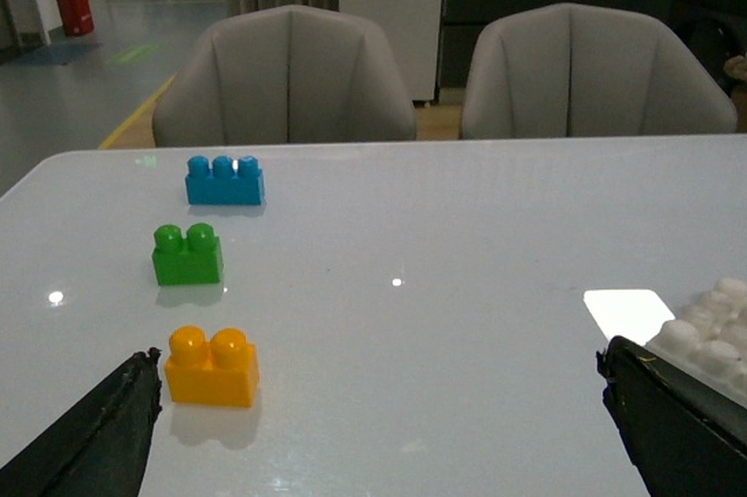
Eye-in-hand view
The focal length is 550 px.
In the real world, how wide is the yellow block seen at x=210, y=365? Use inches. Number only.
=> 2.7
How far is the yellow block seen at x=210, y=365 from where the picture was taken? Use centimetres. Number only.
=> 39.8
